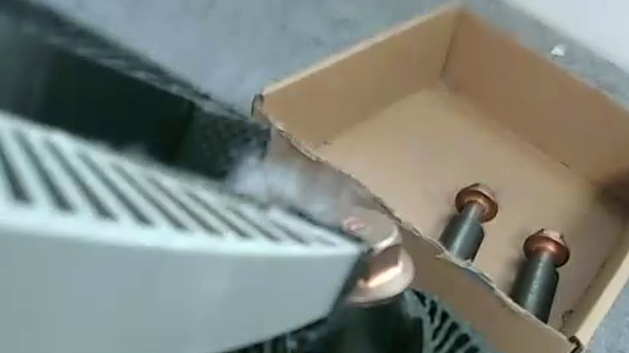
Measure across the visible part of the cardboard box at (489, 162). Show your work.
Actual size ≈ 15.3 cm
Edges: (352, 49), (628, 277)
Size in pixels = √((628 - 352)² + (277 - 49)²) = 358 px
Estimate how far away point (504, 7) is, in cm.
47.6
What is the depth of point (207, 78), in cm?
31.9
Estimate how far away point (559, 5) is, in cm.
46.3
